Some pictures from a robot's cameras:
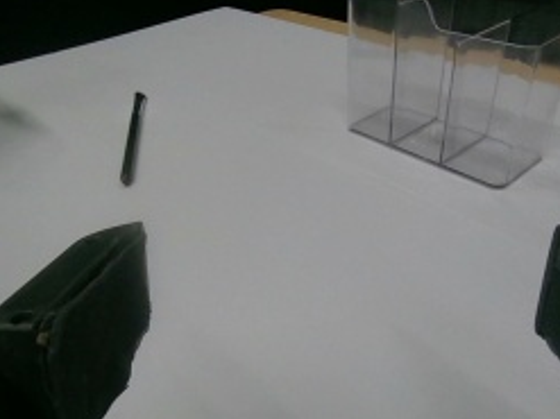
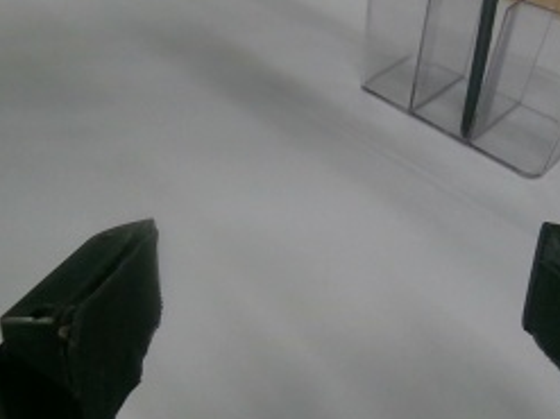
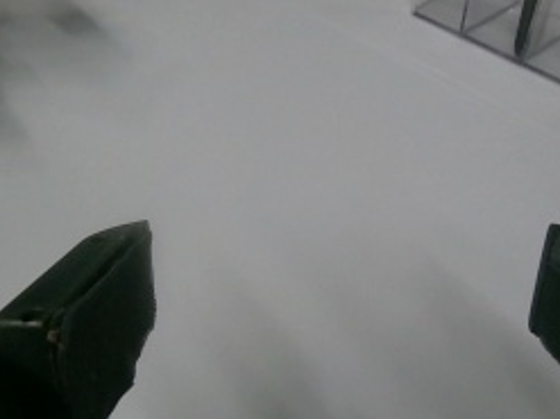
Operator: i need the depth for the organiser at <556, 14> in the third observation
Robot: It's about 24.1 cm away.
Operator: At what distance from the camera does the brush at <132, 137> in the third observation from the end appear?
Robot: Somewhere near 37.3 cm.
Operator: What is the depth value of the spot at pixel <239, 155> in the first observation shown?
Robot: 35.2 cm.
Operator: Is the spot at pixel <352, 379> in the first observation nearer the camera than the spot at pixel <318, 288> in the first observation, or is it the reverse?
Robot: That's the spot at pixel <352, 379> in the first observation.
